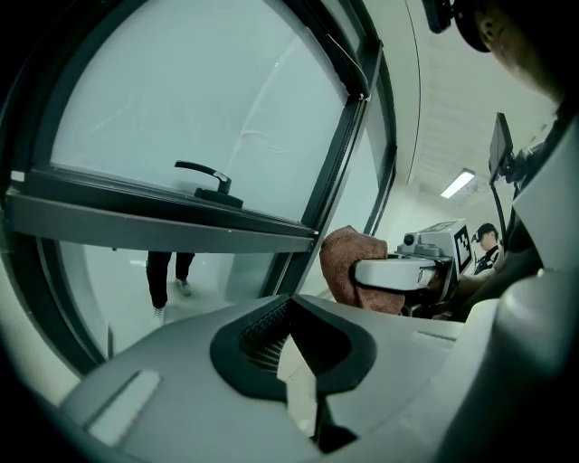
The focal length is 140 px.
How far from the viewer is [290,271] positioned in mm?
712

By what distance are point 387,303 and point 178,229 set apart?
349 mm

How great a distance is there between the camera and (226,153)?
0.295m

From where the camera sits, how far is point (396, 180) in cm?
272.7

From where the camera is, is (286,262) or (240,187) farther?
(286,262)

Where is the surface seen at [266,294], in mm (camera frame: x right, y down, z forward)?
(-146, 390, 777)

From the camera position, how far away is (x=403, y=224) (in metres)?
2.752

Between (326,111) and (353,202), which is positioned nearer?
(326,111)

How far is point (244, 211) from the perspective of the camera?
0.334m

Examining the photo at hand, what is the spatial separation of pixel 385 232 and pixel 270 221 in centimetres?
339.0

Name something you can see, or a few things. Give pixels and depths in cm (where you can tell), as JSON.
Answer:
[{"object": "pale window glass", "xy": [180, 108]}, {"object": "reddish-brown cloth", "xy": [343, 258], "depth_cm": 15.0}]

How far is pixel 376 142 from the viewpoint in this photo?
1171 millimetres

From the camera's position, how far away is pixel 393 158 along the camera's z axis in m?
1.857

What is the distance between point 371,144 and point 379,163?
0.630 meters

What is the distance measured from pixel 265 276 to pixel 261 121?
2.279 ft

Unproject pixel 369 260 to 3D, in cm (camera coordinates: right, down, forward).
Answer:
(8.2, 3.2, 12.8)

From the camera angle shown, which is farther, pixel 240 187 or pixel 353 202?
pixel 353 202

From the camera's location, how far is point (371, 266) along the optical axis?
0.409 feet
